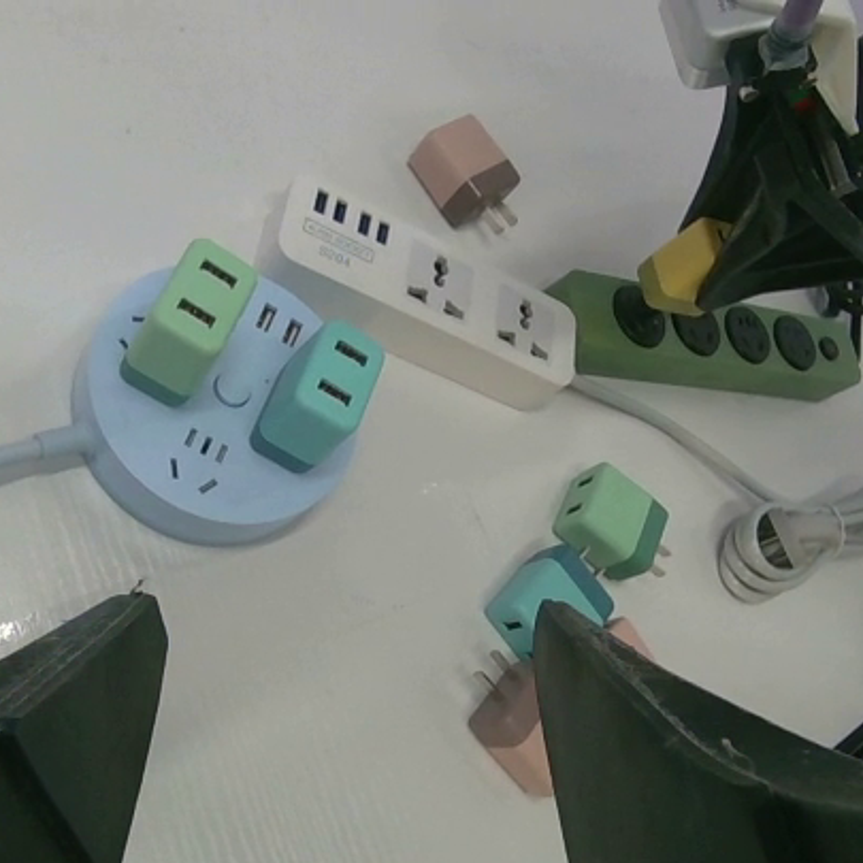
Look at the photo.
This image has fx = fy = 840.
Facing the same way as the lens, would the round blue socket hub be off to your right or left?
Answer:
left
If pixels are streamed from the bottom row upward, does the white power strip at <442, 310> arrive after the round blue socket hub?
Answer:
yes
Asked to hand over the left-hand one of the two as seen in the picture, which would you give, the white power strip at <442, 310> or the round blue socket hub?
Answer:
the round blue socket hub
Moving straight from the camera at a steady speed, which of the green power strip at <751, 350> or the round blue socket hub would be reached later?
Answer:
the green power strip
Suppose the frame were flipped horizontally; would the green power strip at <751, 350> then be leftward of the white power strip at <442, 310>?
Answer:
yes
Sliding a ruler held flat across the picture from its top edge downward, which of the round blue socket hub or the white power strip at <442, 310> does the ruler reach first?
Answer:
the white power strip
